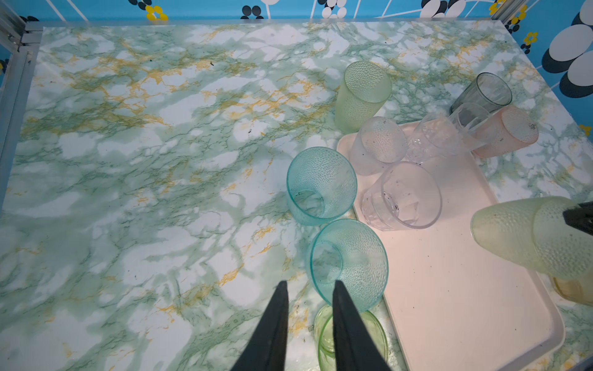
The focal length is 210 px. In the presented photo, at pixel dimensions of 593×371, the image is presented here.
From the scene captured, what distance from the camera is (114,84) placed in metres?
0.35

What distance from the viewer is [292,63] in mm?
434

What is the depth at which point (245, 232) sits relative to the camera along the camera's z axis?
0.996 ft

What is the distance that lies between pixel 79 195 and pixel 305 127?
34.2 cm

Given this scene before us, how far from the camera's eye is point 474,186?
15.55 inches

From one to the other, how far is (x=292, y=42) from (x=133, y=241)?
1.436 ft

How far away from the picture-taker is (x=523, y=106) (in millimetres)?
506

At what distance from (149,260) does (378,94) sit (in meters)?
0.38

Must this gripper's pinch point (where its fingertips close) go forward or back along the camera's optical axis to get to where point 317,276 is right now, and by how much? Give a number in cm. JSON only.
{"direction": "forward", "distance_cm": 20.3}

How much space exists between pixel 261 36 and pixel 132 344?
511mm

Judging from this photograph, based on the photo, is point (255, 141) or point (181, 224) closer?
point (181, 224)

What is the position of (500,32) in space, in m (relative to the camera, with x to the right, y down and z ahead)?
(0.562, -0.381, 0.609)

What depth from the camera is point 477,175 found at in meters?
0.40

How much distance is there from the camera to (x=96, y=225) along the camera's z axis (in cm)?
27.6

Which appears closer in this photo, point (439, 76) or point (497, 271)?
point (497, 271)

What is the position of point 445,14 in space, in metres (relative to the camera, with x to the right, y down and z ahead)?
(0.404, -0.439, 0.619)

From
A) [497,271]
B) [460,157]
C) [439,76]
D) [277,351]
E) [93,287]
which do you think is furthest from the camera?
[439,76]

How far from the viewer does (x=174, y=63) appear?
0.39 metres

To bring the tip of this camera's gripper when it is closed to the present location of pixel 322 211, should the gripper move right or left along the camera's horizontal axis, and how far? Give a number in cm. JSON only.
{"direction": "right", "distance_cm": 2.2}

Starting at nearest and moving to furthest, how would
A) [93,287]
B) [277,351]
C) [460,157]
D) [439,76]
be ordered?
1. [277,351]
2. [93,287]
3. [460,157]
4. [439,76]

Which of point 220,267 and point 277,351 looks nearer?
point 277,351

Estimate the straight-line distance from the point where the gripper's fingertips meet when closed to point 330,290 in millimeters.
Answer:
215

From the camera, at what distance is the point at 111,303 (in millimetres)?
250

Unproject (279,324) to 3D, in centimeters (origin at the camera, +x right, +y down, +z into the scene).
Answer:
(-1.0, 4.7, 6.8)

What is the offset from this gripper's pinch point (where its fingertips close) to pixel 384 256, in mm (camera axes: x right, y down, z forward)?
(77, 30, 118)

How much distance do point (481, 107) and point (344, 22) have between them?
0.35m

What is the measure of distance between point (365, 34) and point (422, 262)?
47.9 centimetres
